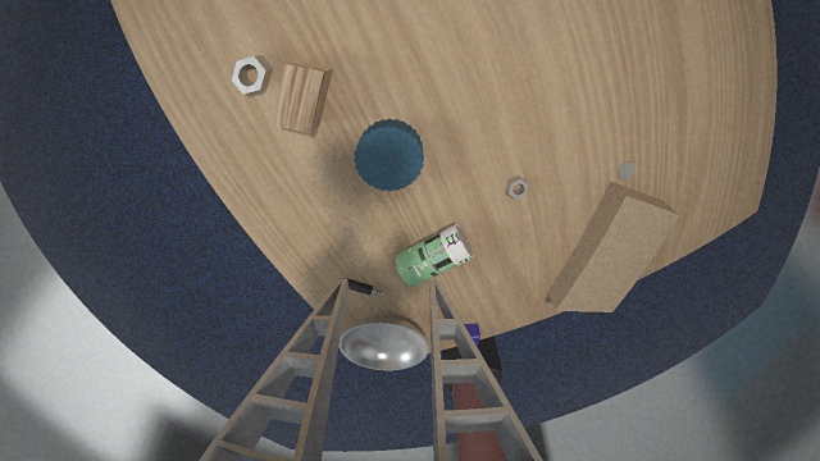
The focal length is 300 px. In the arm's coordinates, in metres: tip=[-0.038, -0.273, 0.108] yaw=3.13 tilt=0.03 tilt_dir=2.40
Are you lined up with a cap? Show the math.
Cap: pixel (390, 155)
Where the gripper would land: (397, 171)
Offset right in the image ≈ -0.004 m
Offset up in the image ≈ 0.012 m
Image right, in the arm's axes = (cos(yaw), sin(yaw)) = (cos(3.13), sin(3.13)) = (-1.000, 0.012)
Image up, in the arm's axes = (-sin(yaw), cos(yaw)) = (-0.012, -1.000)
Move = offset right × image right + offset up × image up = -0.004 × (-1.000, 0.012) + 0.012 × (-0.012, -1.000) = (0.004, -0.012) m
New position = tip + move = (-0.038, -0.273) + (0.004, -0.012) = (-0.034, -0.285) m
Length of the move = √(0.004² + (-0.012)²) = 0.013 m
Lined up (within 0.02 m)? 0.013 < 0.02, so yes
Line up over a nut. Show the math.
Nut: pixel (520, 190)
Where the gripper would land: (397, 171)
Offset right in the image ≈ 0.102 m
Offset up in the image ≈ -0.023 m
Image right, in the arm's axes = (cos(yaw), sin(yaw)) = (cos(3.13), sin(3.13)) = (-1.000, 0.012)
Image up, in the arm's axes = (-sin(yaw), cos(yaw)) = (-0.012, -1.000)
Move = offset right × image right + offset up × image up = 0.102 × (-1.000, 0.012) + (-0.023) × (-0.012, -1.000) = (-0.102, 0.024) m
New position = tip + move = (-0.038, -0.273) + (-0.102, 0.024) = (-0.140, -0.249) m
Length of the move = √((-0.102)² + 0.024²) = 0.105 m
Lined up already (within 0.02 m)? 0.105 ≥ 0.02, so no
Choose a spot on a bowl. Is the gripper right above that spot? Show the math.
Bowl: pixel (383, 343)
Where the gripper would land: (397, 171)
Offset right in the image ≈ -0.024 m
Offset up in the image ≈ -0.241 m
Image right, in the arm's axes = (cos(yaw), sin(yaw)) = (cos(3.13), sin(3.13)) = (-1.000, 0.012)
Image up, in the arm's axes = (-sin(yaw), cos(yaw)) = (-0.012, -1.000)
Move = offset right × image right + offset up × image up = -0.024 × (-1.000, 0.012) + (-0.241) × (-0.012, -1.000) = (0.027, 0.241) m
New position = tip + move = (-0.038, -0.273) + (0.027, 0.241) = (-0.011, -0.032) m
Length of the move = √(0.027² + 0.241²) = 0.243 m
Lined up (within 0.02 m)? 0.243 ≥ 0.02, so no
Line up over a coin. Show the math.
Coin: pixel (625, 170)
Where the gripper would land: (397, 171)
Offset right in the image ≈ 0.211 m
Offset up in the image ≈ 0.002 m
Image right, in the arm's axes = (cos(yaw), sin(yaw)) = (cos(3.13), sin(3.13)) = (-1.000, 0.012)
Image up, in the arm's axes = (-sin(yaw), cos(yaw)) = (-0.012, -1.000)
Move = offset right × image right + offset up × image up = 0.211 × (-1.000, 0.012) + 0.002 × (-0.012, -1.000) = (-0.211, 0.001) m
New position = tip + move = (-0.038, -0.273) + (-0.211, 0.001) = (-0.249, -0.272) m
Length of the move = √((-0.211)² + 0.001²) = 0.211 m
Lined up already (within 0.02 m)? 0.211 ≥ 0.02, so no
